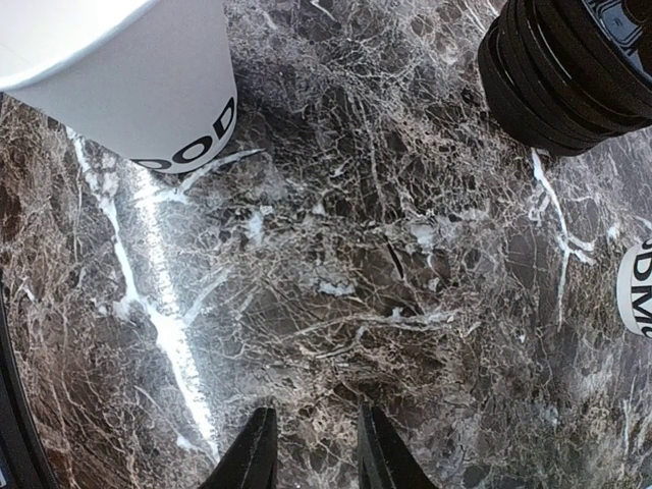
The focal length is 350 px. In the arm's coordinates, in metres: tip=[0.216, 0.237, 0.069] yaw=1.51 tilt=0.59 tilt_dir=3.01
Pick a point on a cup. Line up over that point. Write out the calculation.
Cup: at (134, 73)
Going straight down, the gripper lands at: (312, 377)
Error right in the image: about -0.047 m
Error up in the image: about 0.092 m
Image right, in the arm's axes = (cos(yaw), sin(yaw)) = (cos(1.51), sin(1.51)) = (0.061, 0.998)
Image up, in the arm's axes = (-sin(yaw), cos(yaw)) = (-0.998, 0.061)
Move = error right * image right + error up * image up = -0.047 * (0.061, 0.998) + 0.092 * (-0.998, 0.061) = (-0.095, -0.041) m
Target = tip + move = (0.216, 0.237) + (-0.095, -0.041) = (0.121, 0.196) m
Length of the move = sqrt((-0.095)^2 + (-0.041)^2) = 0.103 m
Lined up before the move (within 0.02 m)? 0.103 >= 0.02, so no
